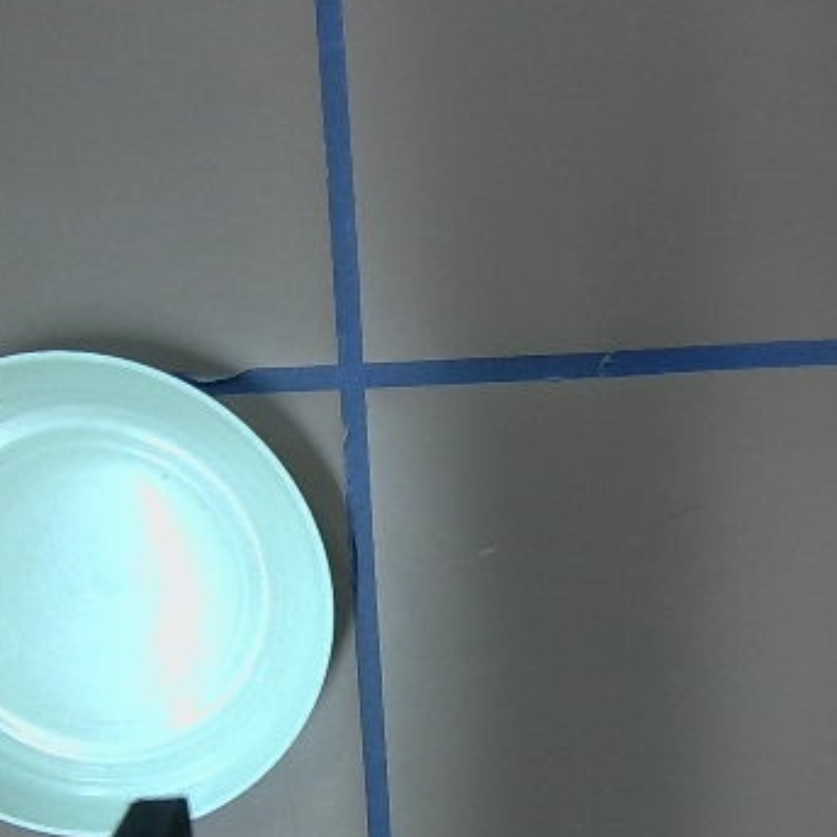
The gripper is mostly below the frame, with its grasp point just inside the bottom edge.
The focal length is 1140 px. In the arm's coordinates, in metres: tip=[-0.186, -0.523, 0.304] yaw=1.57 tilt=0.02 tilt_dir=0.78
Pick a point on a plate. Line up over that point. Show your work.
Plate: pixel (81, 594)
Spot straight below the gripper: (486, 481)
Error right in the image ≈ -0.164 m
Error up in the image ≈ -0.044 m
Image right, in the arm's axes = (cos(yaw), sin(yaw)) = (cos(1.57), sin(1.57)) = (0.001, 1.000)
Image up, in the arm's axes = (-sin(yaw), cos(yaw)) = (-1.000, 0.001)
Move = error right × image right + error up × image up = -0.164 × (0.001, 1.000) + (-0.044) × (-1.000, 0.001) = (0.044, -0.164) m
New position = tip + move = (-0.186, -0.523) + (0.044, -0.164) = (-0.142, -0.687) m
Length of the move = √(0.044² + (-0.164)²) = 0.170 m
Lined up already (within 0.02 m)? 0.170 ≥ 0.02, so no
